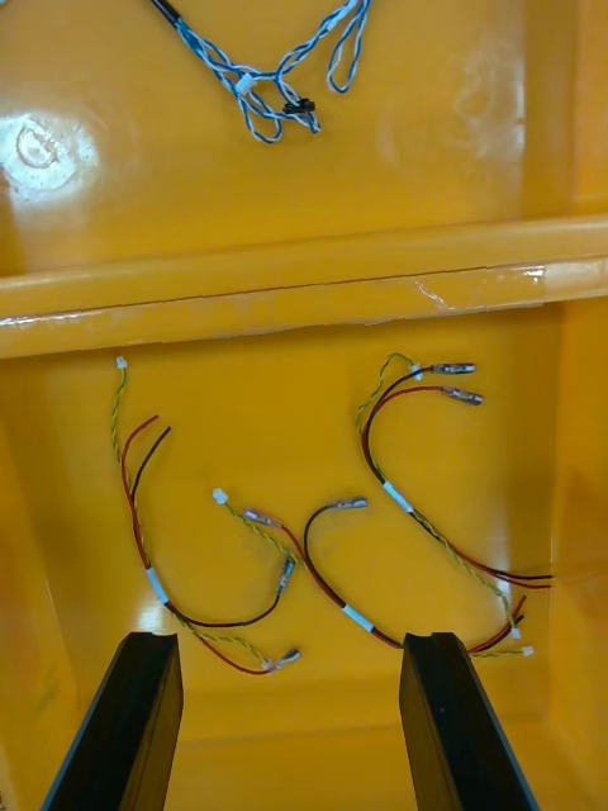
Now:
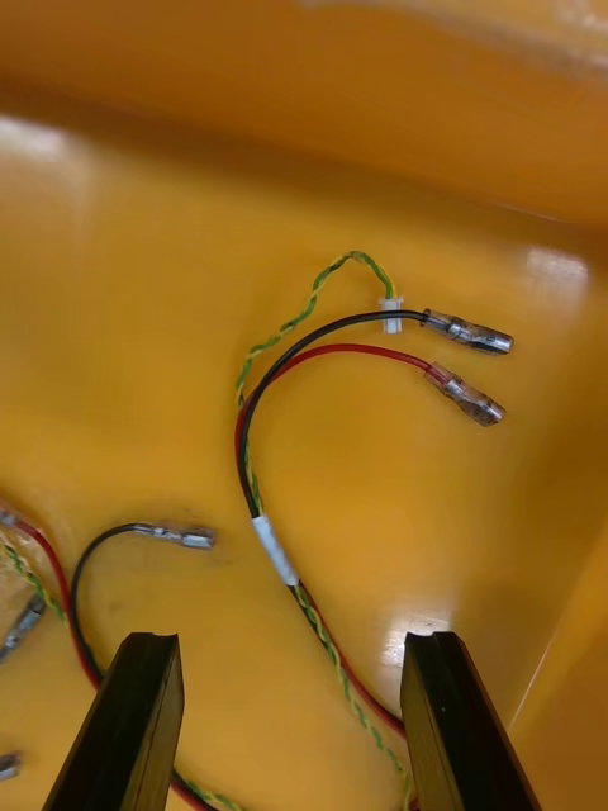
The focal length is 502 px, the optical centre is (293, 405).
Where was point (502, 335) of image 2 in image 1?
[469, 364]
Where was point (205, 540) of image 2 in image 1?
[364, 501]
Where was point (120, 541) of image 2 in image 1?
[322, 516]
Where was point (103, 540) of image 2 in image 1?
[313, 519]
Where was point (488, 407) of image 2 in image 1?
[474, 397]
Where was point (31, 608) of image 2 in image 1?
[288, 564]
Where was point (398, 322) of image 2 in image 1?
[420, 374]
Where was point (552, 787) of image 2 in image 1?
[573, 570]
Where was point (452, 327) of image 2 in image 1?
[445, 368]
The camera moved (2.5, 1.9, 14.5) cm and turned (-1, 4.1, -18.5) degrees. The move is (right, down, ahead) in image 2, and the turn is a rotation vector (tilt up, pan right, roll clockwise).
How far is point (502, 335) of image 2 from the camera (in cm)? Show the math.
Same point in image 1: (469, 364)
Lens distortion: small
Corrected for the turn = (469, 364) rotated by (1, -4.1, 18.5) degrees = (435, 407)
Parallax in y = 407 − 335 = 72 px
Pixels from centre = 407 − 405 = 2 px
Depth = (focal length × move down − pixels from centre × move ahead) ÷ parallax = (502 × 1.9 − 2 × 14.5) ÷ 72 = (953.8 − 29) ÷ 72 = 924.8 ÷ 72 = 12.8 cm
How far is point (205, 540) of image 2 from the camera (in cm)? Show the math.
Same point in image 1: (364, 501)
Lens distortion: small
Corrected for the turn = (364, 501) rotated by (1, -4.1, 18.5) degrees = (296, 503)
Parallax in x = 296 − 205 = 91 px
Pixels from centre = 296 − 293 = 3 px
Depth = (focal length × move right − pixels from centre × move ahead) ÷ parallax = (502 × 2.5 − 3 × 14.5) ÷ 91 = (1255 − 43.5) ÷ 91 = 1211.5 ÷ 91 = 13.3 cm
